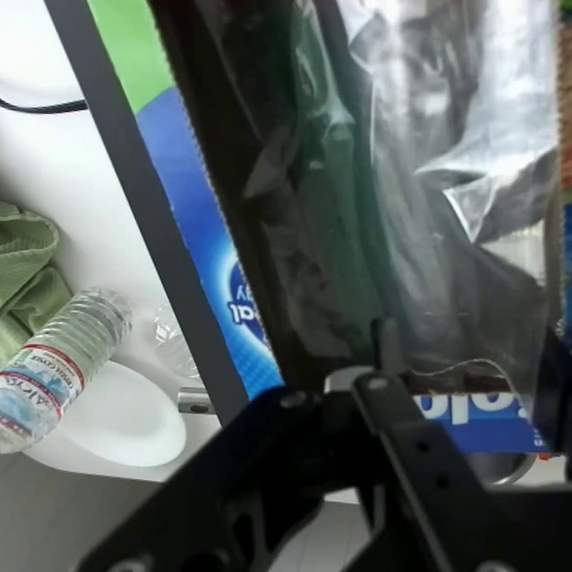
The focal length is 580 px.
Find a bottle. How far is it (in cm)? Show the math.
Pixel: (27, 394)
Edge pixels: (17, 354), (68, 405)
Size in the image = sqrt((68 - 17)**2 + (405 - 354)**2) = 72 px
Actual size ~ 5.9 cm
Depth = focal length * actual size / size in the image = 580 * 5.9 / 72 = 47.5 cm
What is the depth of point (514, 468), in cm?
49.6
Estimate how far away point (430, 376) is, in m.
0.187
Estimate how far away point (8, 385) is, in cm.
45.7
